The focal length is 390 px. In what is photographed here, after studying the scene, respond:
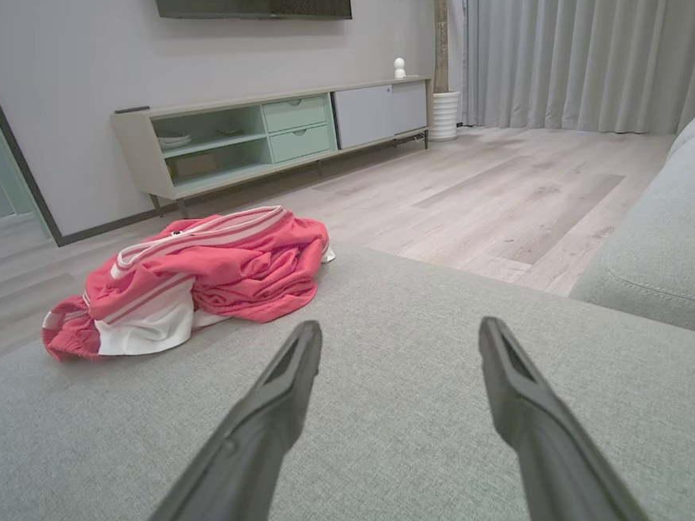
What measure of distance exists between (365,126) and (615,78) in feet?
6.707

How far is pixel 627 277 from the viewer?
1.470 ft

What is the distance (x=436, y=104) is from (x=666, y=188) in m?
2.738

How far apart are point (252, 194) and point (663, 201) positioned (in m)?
2.109

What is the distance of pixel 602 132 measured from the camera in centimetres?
302.0

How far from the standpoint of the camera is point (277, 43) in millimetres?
2447

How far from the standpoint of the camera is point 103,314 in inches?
13.62

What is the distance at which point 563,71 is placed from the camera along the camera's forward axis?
316.9 centimetres

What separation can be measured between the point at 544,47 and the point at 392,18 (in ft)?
4.316

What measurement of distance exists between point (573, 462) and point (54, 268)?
2.052 meters

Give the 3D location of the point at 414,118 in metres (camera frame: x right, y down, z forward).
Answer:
(0.491, -1.028, 2.899)

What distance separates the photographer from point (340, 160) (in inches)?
118.27

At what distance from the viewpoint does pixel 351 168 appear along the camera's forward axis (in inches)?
107.06

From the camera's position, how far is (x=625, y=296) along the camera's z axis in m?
0.437

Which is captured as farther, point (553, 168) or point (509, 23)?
point (509, 23)

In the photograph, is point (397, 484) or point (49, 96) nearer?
point (397, 484)

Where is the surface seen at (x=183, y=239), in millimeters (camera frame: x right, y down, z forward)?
(-157, -19, 398)

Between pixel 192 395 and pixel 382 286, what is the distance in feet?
0.680

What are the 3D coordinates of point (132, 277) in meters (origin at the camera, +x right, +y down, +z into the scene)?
(-0.186, 0.016, 0.361)

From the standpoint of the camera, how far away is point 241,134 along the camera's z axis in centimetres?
217.5

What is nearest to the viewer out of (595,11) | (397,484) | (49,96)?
(397,484)

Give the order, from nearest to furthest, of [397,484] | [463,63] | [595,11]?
[397,484], [595,11], [463,63]
